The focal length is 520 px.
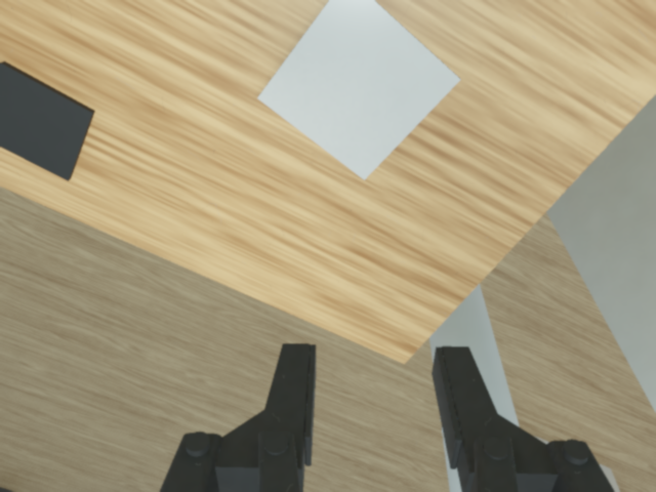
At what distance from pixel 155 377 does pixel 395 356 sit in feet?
4.799

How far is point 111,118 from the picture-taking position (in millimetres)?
325

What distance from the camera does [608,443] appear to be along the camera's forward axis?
5.728ft

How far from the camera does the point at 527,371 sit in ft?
5.184

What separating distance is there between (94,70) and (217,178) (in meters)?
0.095

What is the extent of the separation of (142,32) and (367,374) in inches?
57.30

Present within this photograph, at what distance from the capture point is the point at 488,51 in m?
0.288

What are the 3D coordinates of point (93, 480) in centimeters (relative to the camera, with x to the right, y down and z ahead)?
(-93.3, 93.3, 208.1)

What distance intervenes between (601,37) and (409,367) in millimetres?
1413

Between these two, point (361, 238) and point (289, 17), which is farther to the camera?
point (361, 238)

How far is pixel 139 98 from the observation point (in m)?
0.317

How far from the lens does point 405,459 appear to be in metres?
1.871

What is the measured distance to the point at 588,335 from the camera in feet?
4.866

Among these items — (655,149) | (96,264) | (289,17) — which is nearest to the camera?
(289,17)

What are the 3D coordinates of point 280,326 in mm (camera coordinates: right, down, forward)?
(-141, 237, 1541)

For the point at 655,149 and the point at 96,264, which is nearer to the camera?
the point at 655,149

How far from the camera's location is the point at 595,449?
5.803 ft
